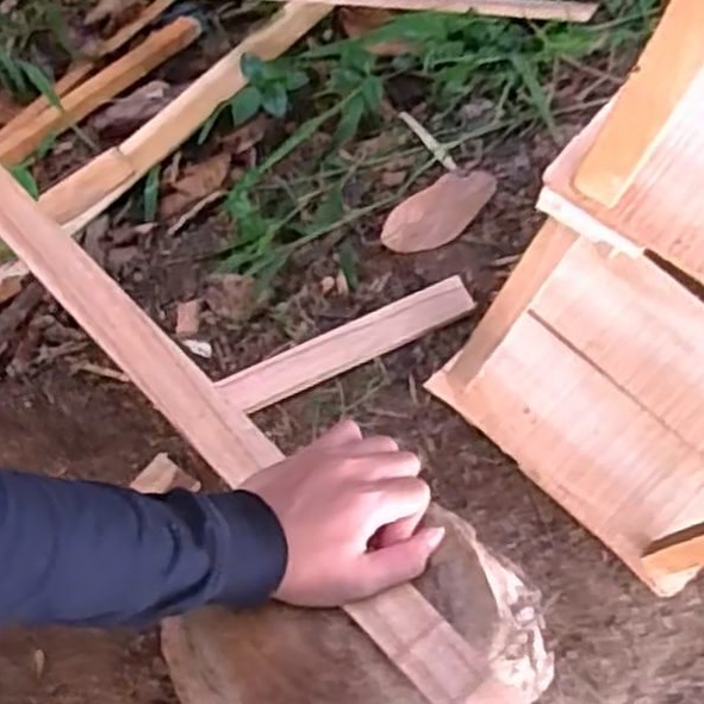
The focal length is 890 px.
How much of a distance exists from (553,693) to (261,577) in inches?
11.84

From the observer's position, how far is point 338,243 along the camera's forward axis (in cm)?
86.4

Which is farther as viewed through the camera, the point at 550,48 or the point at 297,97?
the point at 297,97

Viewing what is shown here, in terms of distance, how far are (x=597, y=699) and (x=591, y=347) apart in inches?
10.94

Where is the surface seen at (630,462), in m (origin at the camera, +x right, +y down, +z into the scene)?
(0.214, 0.089, 0.738)

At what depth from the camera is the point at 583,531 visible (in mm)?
726

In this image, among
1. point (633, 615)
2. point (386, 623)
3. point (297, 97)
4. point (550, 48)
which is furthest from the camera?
point (297, 97)

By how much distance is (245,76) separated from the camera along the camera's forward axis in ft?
3.325

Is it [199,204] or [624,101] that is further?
[199,204]

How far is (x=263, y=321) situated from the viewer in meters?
0.829

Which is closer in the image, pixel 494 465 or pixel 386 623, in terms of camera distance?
pixel 386 623

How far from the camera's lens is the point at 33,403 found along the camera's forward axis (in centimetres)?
77.8

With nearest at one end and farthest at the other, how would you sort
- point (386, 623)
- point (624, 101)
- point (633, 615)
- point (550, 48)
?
point (624, 101)
point (386, 623)
point (633, 615)
point (550, 48)

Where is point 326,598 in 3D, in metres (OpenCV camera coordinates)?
(-0.016, 0.142, 0.507)

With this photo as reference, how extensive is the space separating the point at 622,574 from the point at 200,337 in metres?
0.411

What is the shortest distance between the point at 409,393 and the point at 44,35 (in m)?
0.758

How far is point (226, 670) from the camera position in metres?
0.501

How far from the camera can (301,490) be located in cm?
50.6

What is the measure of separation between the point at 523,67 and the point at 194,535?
0.618 meters

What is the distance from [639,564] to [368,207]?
1.286 ft

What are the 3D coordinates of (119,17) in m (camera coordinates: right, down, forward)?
(-0.313, -0.443, 1.187)

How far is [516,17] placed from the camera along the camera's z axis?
36.13 inches

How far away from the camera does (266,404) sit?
767 mm
